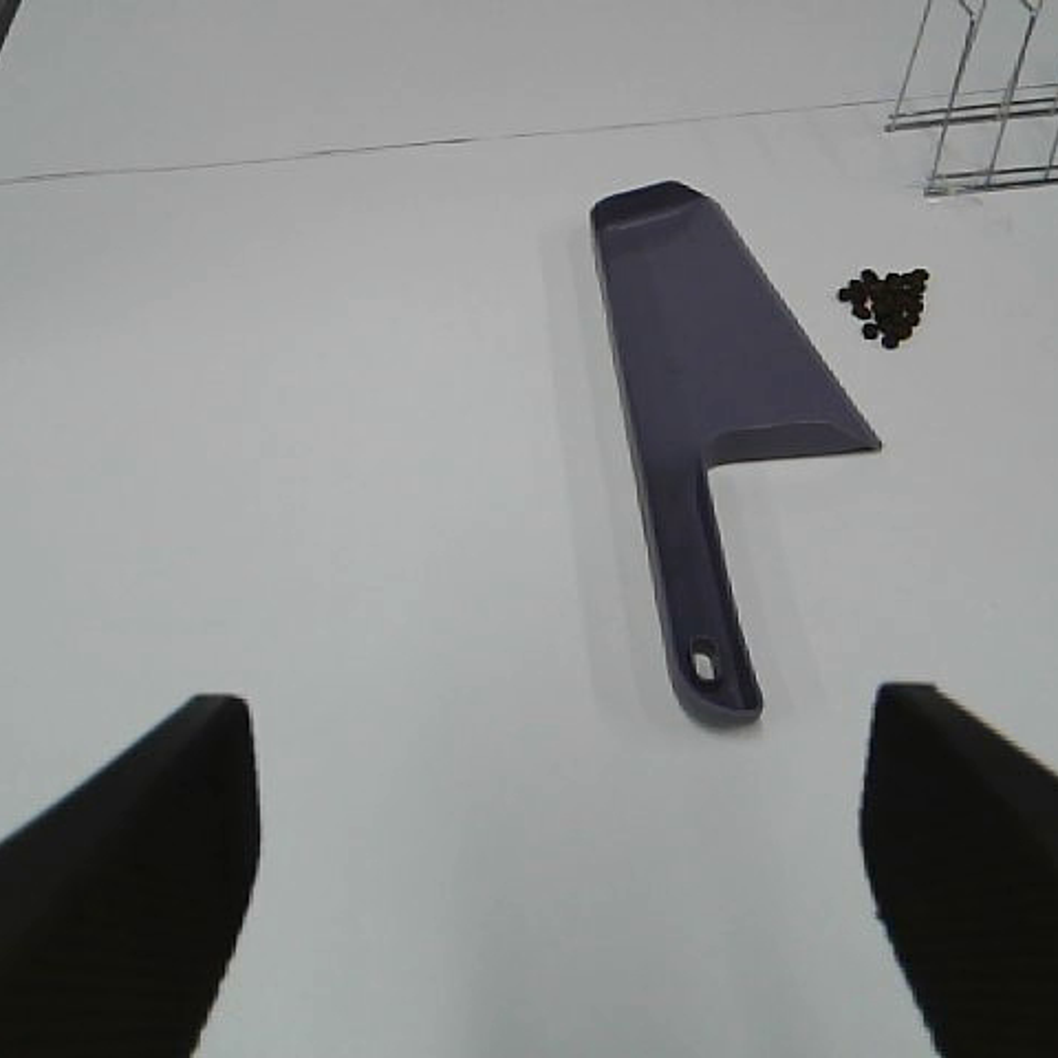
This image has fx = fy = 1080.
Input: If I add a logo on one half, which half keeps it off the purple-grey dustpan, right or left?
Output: Left.
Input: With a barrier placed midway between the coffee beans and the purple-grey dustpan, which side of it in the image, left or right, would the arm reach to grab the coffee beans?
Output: Right.
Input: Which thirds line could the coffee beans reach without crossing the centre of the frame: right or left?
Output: Right.
